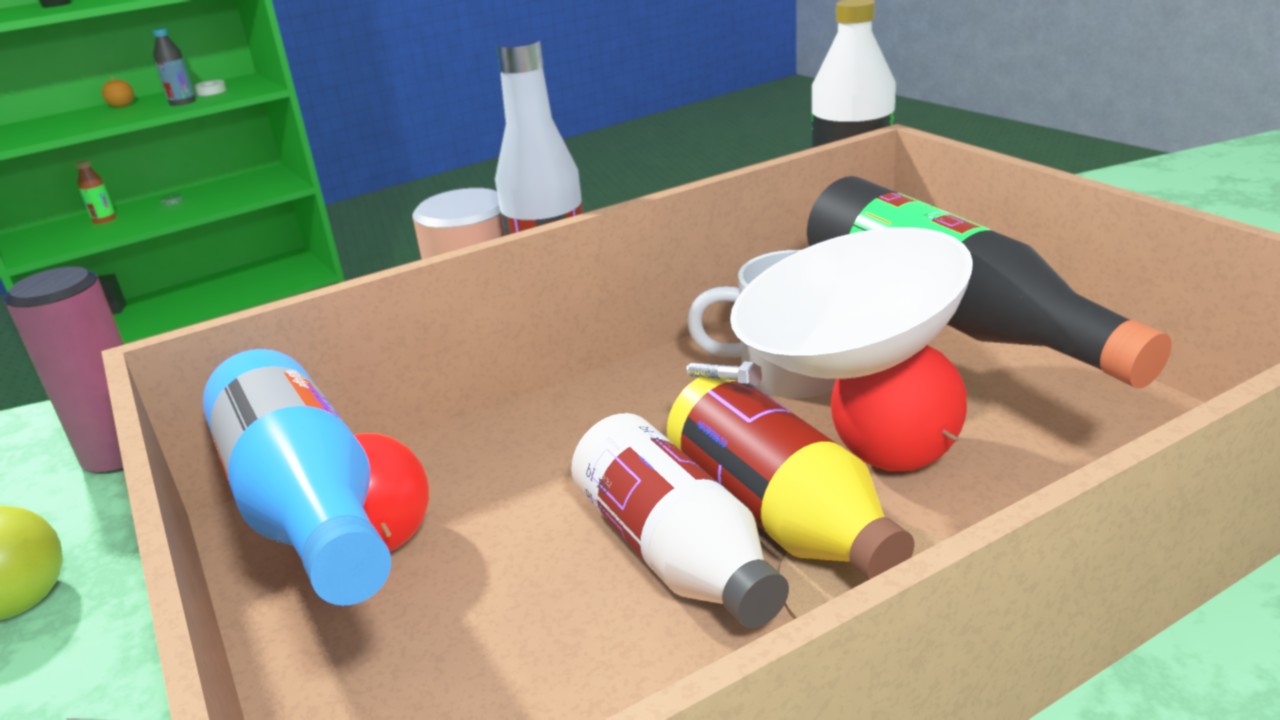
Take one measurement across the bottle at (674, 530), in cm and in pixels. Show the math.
Real span ≈ 5.4 cm
Edges: (645, 560), (720, 485)
Span in pixels = √((720 − 645)² + (560 − 485)²) = 106 px
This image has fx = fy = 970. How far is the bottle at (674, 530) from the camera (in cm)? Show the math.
Distance = focal length × real span / span in pixels = 970 × 5.4 / 106 = 49.4 cm
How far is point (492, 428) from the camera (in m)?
0.662
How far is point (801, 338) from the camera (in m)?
0.567
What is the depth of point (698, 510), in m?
0.478
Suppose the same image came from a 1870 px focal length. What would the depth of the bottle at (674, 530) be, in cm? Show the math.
Distance = focal length × real span / span in pixels = 1870 × 5.4 / 106 = 95.3 cm
